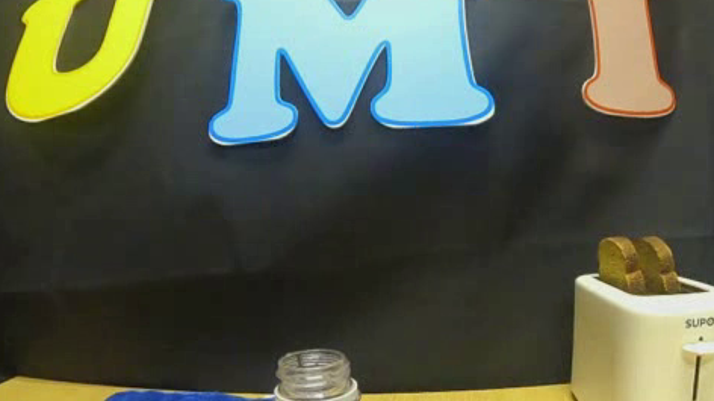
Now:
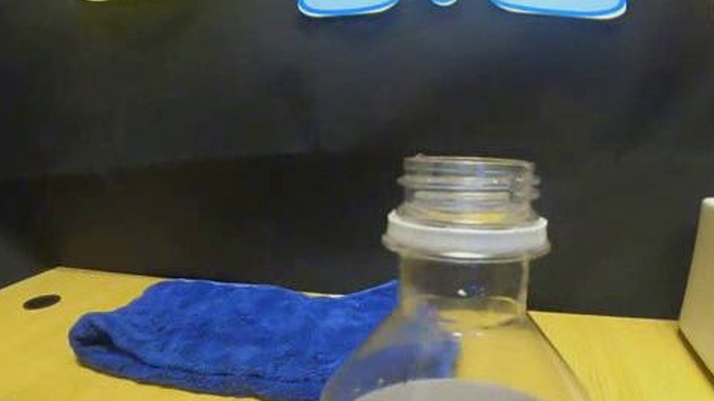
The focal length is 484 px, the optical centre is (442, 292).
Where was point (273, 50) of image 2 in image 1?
[191, 174]
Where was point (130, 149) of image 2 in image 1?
[75, 266]
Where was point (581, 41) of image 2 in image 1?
[458, 146]
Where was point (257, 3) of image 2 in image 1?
[175, 125]
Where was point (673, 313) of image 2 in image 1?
[566, 378]
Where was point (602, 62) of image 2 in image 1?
[479, 162]
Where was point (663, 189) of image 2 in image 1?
[544, 271]
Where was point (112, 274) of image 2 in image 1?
[71, 384]
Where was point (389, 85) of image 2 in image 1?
[293, 204]
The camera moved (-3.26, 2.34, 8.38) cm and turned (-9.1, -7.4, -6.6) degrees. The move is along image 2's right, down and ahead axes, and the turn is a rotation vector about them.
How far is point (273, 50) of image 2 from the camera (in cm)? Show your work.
In image 1: (191, 174)
Lens distortion: too large to triangulate
Depth: about 47.2 cm
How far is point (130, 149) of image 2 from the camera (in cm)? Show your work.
In image 1: (75, 266)
Lens distortion: too large to triangulate
Depth: about 53.2 cm
